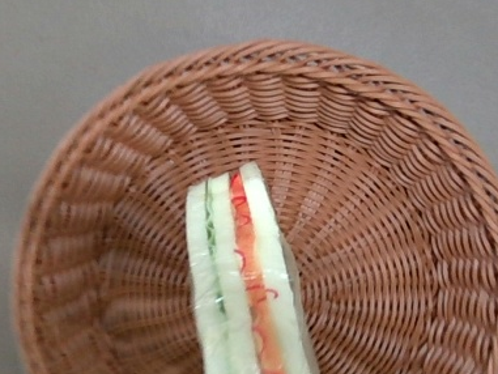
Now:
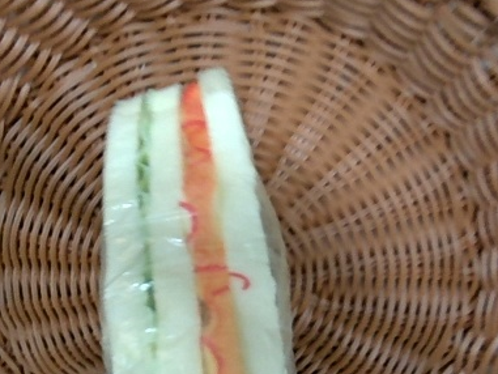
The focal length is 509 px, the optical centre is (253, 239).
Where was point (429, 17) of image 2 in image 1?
[383, 123]
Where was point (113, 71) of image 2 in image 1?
[184, 165]
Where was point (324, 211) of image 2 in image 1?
[329, 245]
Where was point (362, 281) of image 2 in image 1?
[359, 289]
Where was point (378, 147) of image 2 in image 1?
[360, 201]
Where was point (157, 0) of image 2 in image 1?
[212, 120]
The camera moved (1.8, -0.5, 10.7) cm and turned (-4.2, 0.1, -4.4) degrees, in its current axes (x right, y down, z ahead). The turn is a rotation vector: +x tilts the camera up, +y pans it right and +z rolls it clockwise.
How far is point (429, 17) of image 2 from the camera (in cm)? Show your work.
In image 1: (383, 123)
Lens distortion: small
Corrected for the turn = (383, 123) rotated by (4.2, -0.1, 4.4) degrees = (395, 94)
Shift in y = 94 − 17 = 77 px
Pixels from centre = 94 − 239 = -145 px
Depth = (focal length × move down − pixels from centre × move ahead) / shift = (509 × (-0.5) − (-145) × 10.7) / 77 = (-254.5 − (-1551.5)) / 77 = 1297 / 77 = 16.8 cm
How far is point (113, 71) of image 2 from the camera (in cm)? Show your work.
In image 1: (184, 165)
Lens distortion: small
Corrected for the turn = (184, 165) rotated by (4.2, -0.1, 4.4) degrees = (190, 121)
Shift in x = 190 − 113 = 77 px
Pixels from centre = 190 − 253 = -63 px
Depth = (focal length × move right − pixels from centre × move ahead) / shift = (509 × 1.8 − (-63) × 10.7) / 77 = (916.2 − (-674.1)) / 77 = 1590.3 / 77 = 20.7 cm
